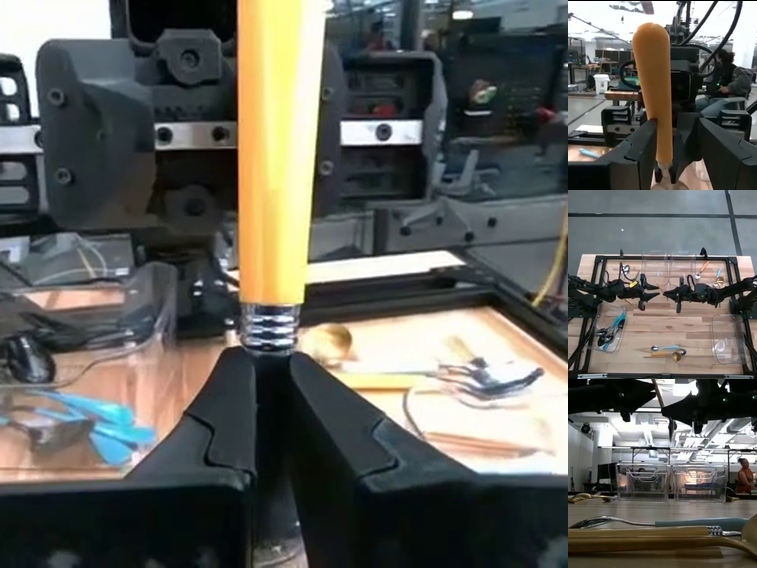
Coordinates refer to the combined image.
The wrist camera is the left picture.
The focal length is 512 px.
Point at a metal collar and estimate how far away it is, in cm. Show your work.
Pixel: (270, 328)
Endpoints: (239, 328), (297, 332)
Span in pixels = sqrt((297 - 239)**2 + (332 - 328)**2) = 58 px
Actual span ~ 1.2 cm
Depth = focal length * actual span / span in pixels = 512 * 1.2 / 58 = 10.6 cm
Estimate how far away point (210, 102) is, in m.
0.177
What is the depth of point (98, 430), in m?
0.399
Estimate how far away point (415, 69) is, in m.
0.188
